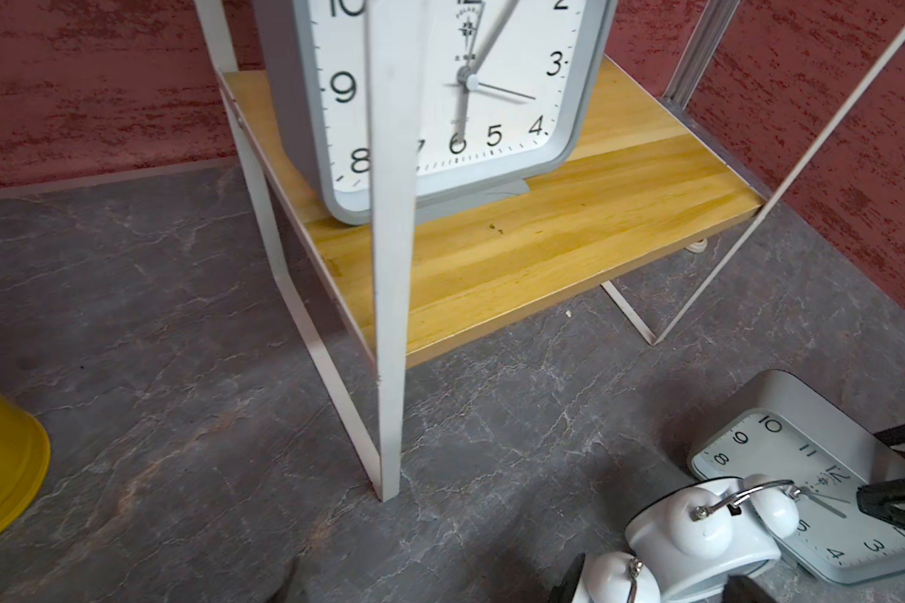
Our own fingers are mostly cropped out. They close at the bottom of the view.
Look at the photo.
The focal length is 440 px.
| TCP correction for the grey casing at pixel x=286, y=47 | Left by 7.8 centimetres and up by 10.6 centimetres. |
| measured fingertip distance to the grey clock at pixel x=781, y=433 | 27.4 centimetres. |
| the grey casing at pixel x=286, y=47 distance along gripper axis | 11.4 centimetres. |
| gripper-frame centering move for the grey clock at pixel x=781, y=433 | Right by 18.1 centimetres and down by 9.6 centimetres. |
